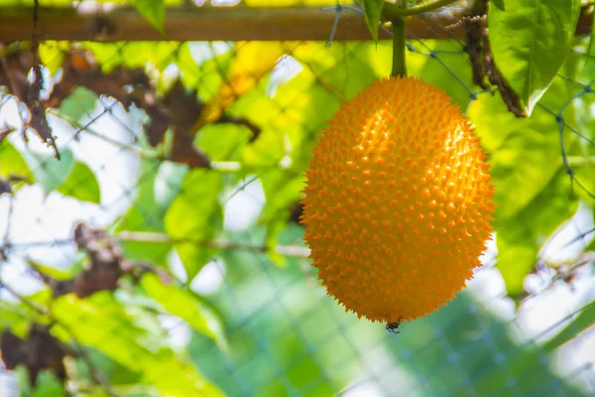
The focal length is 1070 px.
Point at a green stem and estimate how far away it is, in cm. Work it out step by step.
Location: (399, 49)
Edges: (398, 17), (399, 75)
Size in the image = sqrt((399 - 398)^2 + (75 - 17)^2) = 58 px
Actual size ≈ 3.3 cm
Depth = focal length * actual size / size in the image = 1070 * 3.3 / 58 = 60.9 cm
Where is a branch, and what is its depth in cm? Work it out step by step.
Location: (211, 243)
Edges: (116, 235), (308, 253)
Size in the image = sqrt((308 - 116)^2 + (253 - 235)^2) = 193 px
Actual size ≈ 14.5 cm
Depth = focal length * actual size / size in the image = 1070 * 14.5 / 193 = 80.4 cm
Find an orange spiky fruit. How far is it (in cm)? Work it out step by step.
Location: (397, 200)
Edges: (387, 322), (407, 77)
Size in the image = sqrt((407 - 387)^2 + (322 - 77)^2) = 246 px
Actual size ≈ 12.9 cm
Depth = focal length * actual size / size in the image = 1070 * 12.9 / 246 = 56.1 cm
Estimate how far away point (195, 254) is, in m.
0.764
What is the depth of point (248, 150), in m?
0.756
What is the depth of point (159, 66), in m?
0.741
